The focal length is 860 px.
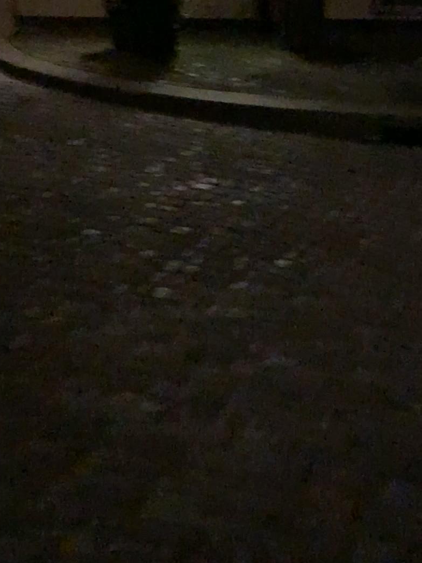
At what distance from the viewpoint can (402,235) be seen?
3645 millimetres

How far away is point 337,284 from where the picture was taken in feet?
10.5

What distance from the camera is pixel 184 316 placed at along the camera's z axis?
2989 millimetres

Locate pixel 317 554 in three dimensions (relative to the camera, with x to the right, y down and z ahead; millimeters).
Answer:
(229, 580, 1885)

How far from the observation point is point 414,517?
1985mm

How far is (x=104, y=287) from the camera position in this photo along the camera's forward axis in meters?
3.21

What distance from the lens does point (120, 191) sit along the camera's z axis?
4.28m

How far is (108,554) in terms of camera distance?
6.26 feet

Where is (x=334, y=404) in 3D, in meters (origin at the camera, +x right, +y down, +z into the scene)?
(0.35, 0.35, 2.44)

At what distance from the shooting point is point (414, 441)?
2262 millimetres

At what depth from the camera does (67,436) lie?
7.62 ft

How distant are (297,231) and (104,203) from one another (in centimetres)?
98

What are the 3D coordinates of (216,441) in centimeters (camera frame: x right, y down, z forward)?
(2, 42, 230)
